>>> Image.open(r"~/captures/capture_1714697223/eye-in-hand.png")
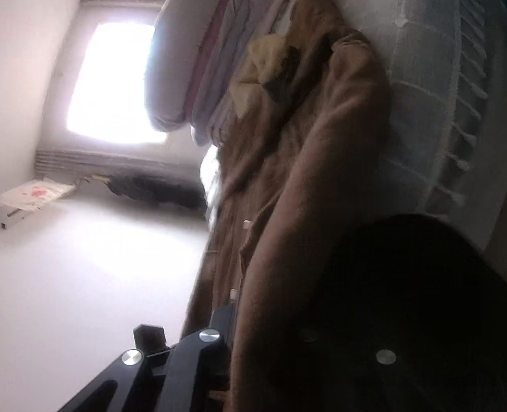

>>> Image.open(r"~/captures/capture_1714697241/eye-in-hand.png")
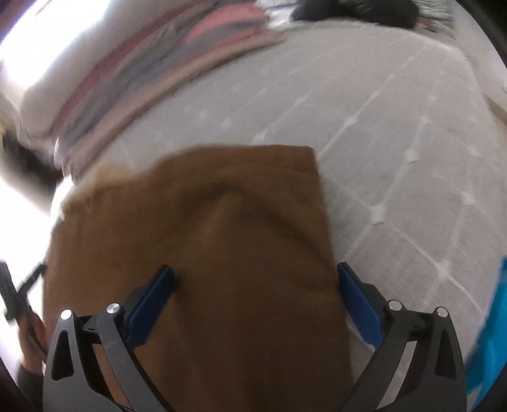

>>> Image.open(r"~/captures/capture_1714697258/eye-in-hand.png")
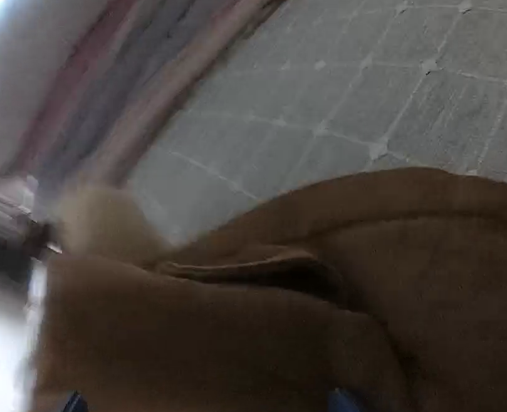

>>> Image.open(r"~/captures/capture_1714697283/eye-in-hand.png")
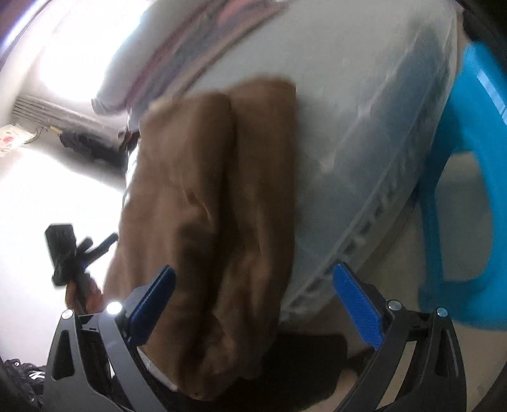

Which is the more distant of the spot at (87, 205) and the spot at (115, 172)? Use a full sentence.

Comparing how far the spot at (87, 205) and the spot at (115, 172) are from the camera, the farther is the spot at (115, 172).

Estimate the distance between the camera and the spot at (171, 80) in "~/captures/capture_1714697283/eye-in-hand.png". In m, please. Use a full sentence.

The image puts the spot at (171, 80) in "~/captures/capture_1714697283/eye-in-hand.png" at a depth of 0.71 m.

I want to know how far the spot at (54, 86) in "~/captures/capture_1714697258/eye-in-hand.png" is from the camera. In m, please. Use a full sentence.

Measured from the camera, the spot at (54, 86) in "~/captures/capture_1714697258/eye-in-hand.png" is 0.72 m away.

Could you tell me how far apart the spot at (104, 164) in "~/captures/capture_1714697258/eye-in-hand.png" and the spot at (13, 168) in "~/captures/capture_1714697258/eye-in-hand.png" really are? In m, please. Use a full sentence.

The vector from the spot at (104, 164) in "~/captures/capture_1714697258/eye-in-hand.png" to the spot at (13, 168) in "~/captures/capture_1714697258/eye-in-hand.png" has a length of 0.23 m.

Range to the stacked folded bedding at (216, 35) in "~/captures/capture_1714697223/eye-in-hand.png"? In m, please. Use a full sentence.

Relative to the camera, the stacked folded bedding at (216, 35) in "~/captures/capture_1714697223/eye-in-hand.png" sits at a depth of 0.80 m.

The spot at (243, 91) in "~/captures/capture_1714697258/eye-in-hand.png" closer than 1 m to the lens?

yep

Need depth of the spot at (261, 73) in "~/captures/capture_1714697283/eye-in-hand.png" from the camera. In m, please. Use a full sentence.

The camera sees the spot at (261, 73) in "~/captures/capture_1714697283/eye-in-hand.png" at a depth of 0.36 m.

